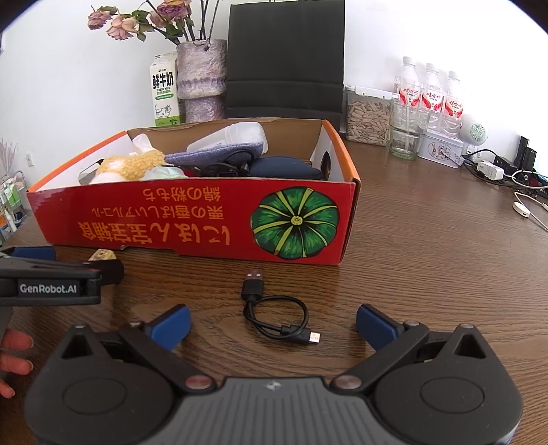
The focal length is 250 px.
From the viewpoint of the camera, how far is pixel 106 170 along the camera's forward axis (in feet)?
0.770

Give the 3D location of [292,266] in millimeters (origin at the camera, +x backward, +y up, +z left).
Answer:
(-194, -15, -14)

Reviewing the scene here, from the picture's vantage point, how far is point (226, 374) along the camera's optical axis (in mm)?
126

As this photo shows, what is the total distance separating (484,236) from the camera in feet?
0.758

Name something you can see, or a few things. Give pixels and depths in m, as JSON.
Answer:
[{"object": "wooden table", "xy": [428, 260], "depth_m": 0.199}]

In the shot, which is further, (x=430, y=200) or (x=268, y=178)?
(x=430, y=200)

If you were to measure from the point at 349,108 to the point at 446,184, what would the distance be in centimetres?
25.3

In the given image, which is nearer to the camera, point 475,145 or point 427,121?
point 427,121

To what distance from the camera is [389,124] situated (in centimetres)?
43.4

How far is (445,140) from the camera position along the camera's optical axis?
0.412 m

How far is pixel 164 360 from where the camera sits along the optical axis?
0.063m

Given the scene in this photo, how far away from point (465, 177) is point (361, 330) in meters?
0.465

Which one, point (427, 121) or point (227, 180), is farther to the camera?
point (427, 121)

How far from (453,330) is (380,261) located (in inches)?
3.31

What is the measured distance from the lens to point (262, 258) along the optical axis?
19.3 cm

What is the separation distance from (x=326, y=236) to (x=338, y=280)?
35 millimetres

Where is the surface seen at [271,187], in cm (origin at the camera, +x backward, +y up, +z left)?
(-15.3, 3.6, 0.2)

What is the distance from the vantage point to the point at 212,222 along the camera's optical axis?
0.572ft
